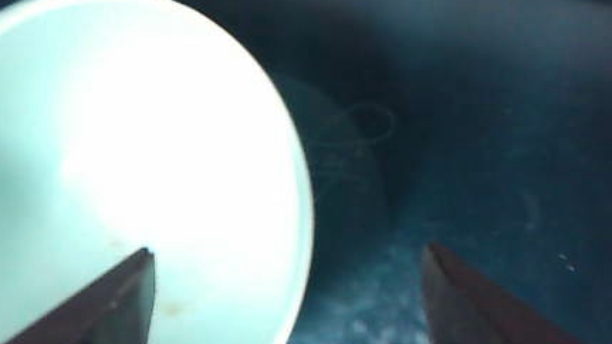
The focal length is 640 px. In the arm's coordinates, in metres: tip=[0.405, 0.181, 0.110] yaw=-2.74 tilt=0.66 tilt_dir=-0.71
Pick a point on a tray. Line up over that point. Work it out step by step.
Tray: pixel (503, 130)
Spot straight below the gripper: (367, 262)
Gap right in the image ≈ 0.041 m
Gap up in the image ≈ 0.039 m
Image right, in the arm's axes = (cos(yaw), sin(yaw)) = (cos(-2.74), sin(-2.74)) = (-0.920, -0.391)
Image up, in the arm's axes = (-sin(yaw), cos(yaw)) = (0.391, -0.920)
Move = gap right × image right + gap up × image up = 0.041 × (-0.920, -0.391) + 0.039 × (0.391, -0.920) = (-0.022, -0.052) m
New position = tip + move = (0.405, 0.181) + (-0.022, -0.052) = (0.383, 0.129) m
Distance to move = √((-0.022)² + (-0.052)²) = 0.056 m
Already lined up (within 0.02 m)? 0.056 ≥ 0.02, so no
